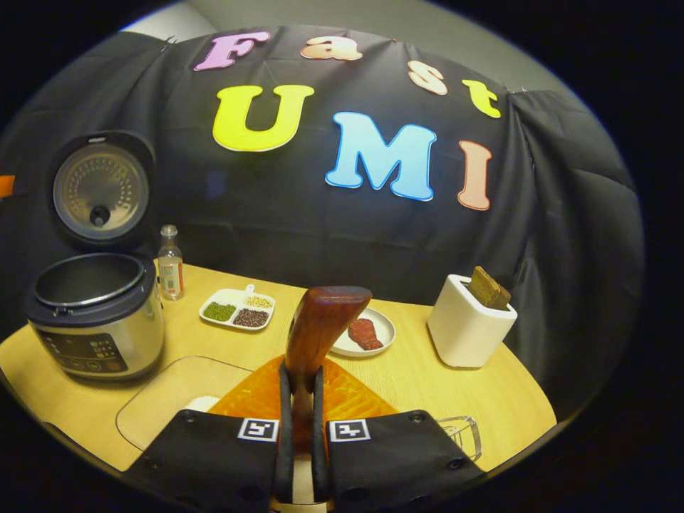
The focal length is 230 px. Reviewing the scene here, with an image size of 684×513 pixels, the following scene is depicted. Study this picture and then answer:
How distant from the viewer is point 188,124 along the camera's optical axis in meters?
0.529

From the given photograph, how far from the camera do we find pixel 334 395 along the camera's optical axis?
9.0 cm

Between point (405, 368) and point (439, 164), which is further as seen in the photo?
point (439, 164)

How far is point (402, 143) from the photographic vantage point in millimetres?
694

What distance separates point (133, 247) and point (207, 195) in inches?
16.37

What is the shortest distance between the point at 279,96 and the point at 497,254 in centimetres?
110.8

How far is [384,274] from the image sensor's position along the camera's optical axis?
0.822m

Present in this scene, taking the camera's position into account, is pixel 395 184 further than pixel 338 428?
Yes

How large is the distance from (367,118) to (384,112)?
3.15 inches

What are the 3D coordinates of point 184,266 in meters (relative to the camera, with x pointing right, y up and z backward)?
(-0.553, -0.037, -0.665)

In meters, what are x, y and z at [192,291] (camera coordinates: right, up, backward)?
(-0.401, -0.110, -0.512)

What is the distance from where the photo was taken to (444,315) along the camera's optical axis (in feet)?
1.658

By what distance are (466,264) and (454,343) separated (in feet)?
1.890

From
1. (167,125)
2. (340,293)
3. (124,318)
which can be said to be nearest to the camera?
(340,293)

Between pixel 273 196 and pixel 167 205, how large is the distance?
0.403 m

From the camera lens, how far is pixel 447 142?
2.342ft

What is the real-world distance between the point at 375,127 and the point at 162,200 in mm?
813

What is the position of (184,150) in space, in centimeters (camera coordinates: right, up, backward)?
(-52.3, 42.9, -55.9)

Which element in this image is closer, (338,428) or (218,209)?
(338,428)

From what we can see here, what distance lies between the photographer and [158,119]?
1.581ft

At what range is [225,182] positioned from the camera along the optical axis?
63.5 centimetres

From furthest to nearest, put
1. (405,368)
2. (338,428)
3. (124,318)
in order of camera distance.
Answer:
1. (405,368)
2. (124,318)
3. (338,428)

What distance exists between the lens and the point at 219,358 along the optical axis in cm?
32.2
